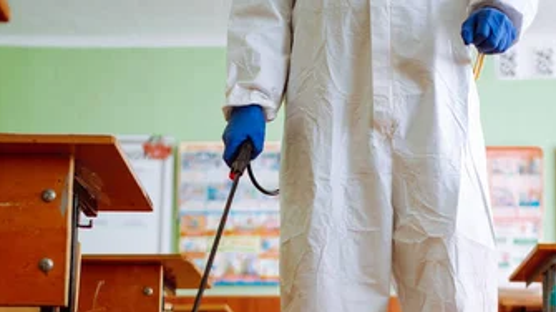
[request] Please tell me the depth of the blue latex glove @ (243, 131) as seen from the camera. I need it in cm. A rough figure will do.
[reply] roughly 244 centimeters
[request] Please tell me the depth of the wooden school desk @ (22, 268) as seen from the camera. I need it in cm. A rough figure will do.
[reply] roughly 223 centimeters
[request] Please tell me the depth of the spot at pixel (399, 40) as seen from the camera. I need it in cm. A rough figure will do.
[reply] roughly 238 centimeters
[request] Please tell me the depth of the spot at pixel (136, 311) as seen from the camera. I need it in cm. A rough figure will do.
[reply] roughly 308 centimeters
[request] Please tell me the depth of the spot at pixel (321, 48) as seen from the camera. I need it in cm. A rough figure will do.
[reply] roughly 242 centimeters
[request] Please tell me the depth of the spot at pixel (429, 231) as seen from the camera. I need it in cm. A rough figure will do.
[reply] roughly 235 centimeters
